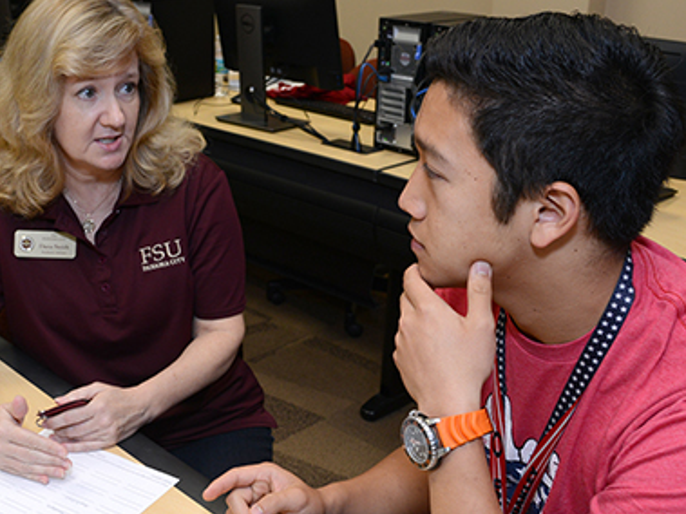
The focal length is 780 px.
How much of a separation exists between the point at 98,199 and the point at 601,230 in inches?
34.9

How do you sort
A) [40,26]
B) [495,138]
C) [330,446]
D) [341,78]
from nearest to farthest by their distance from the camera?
[495,138] < [40,26] < [330,446] < [341,78]

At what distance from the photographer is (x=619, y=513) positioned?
78 cm

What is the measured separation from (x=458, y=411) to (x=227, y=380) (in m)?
0.72

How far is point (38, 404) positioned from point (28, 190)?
359mm

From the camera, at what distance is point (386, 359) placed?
8.07 feet

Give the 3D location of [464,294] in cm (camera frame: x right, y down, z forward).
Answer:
(16, 5, 108)

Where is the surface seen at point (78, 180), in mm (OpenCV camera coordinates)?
(-473, -137, 1365)

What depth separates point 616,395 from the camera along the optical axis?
860mm

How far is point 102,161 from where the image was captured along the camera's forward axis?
4.33ft

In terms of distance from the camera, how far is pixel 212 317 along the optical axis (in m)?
1.40

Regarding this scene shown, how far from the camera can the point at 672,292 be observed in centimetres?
88

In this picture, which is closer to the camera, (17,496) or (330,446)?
(17,496)

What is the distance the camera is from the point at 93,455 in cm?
103

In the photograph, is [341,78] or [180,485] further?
[341,78]

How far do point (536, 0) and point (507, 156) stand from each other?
10.8 feet

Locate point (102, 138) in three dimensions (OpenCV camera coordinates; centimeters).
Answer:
(-42, -21, 132)

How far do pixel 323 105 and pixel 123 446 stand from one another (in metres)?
2.12

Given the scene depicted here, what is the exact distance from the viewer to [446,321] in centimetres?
88

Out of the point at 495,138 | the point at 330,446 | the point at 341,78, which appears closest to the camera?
the point at 495,138

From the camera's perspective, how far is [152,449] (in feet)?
3.45

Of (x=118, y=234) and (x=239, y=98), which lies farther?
(x=239, y=98)

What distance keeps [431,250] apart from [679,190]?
1653mm
